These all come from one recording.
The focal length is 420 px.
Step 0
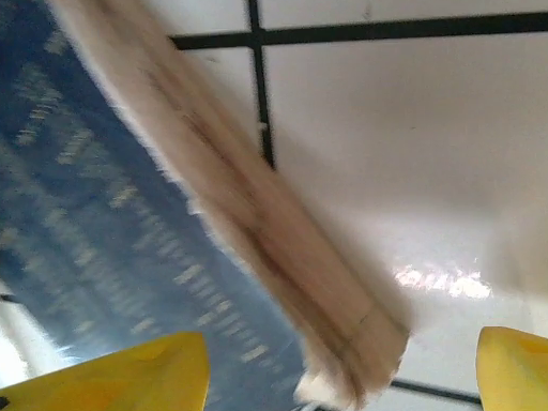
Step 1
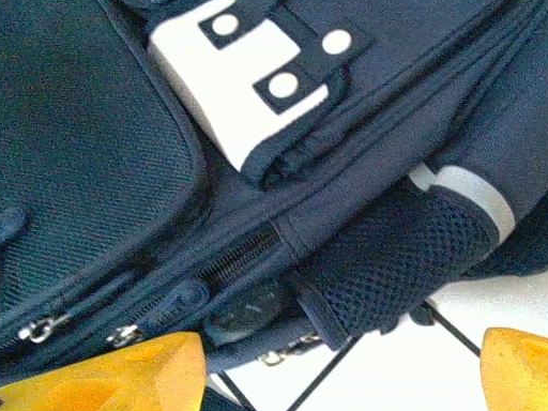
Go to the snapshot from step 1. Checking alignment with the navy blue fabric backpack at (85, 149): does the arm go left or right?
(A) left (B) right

A

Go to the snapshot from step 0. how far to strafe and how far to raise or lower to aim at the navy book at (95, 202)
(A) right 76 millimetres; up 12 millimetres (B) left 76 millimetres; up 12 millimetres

B

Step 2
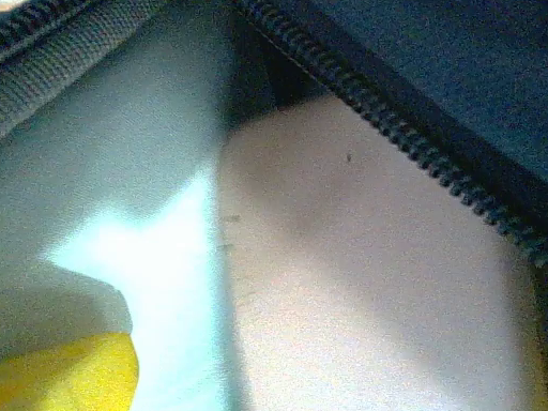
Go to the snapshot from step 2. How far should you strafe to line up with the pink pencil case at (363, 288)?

Right 6 millimetres

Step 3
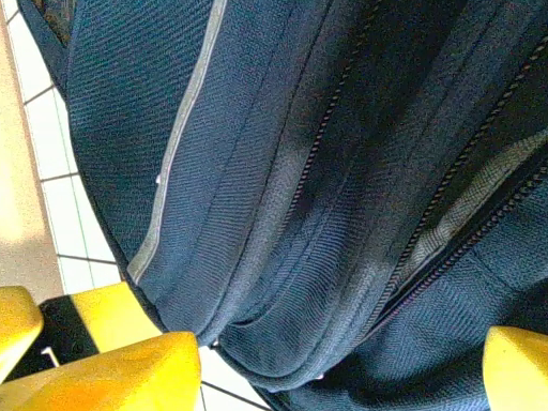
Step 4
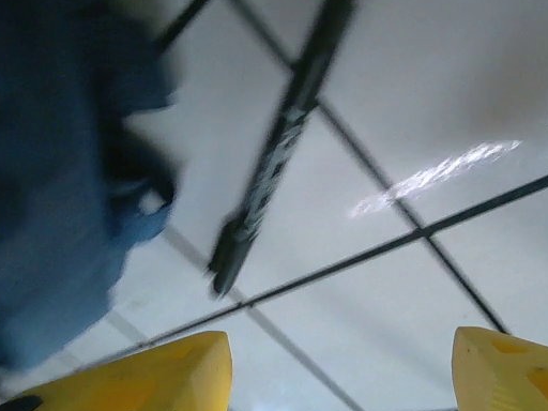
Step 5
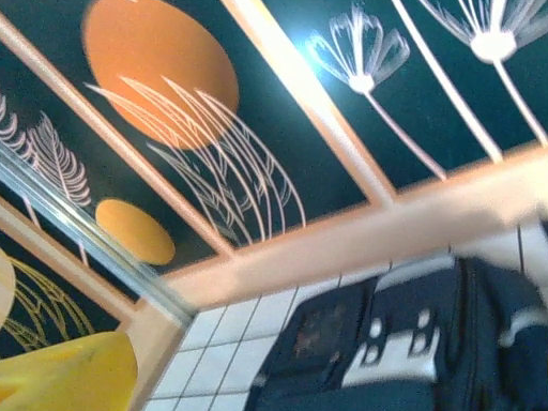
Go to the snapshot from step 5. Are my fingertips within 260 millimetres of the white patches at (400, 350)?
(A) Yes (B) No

B

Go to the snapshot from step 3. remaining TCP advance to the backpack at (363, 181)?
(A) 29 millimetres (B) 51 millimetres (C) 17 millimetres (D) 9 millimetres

A

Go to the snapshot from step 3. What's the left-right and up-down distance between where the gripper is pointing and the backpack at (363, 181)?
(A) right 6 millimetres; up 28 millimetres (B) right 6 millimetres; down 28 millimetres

A

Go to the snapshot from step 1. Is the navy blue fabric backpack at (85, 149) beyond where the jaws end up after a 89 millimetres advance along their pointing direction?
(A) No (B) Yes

B

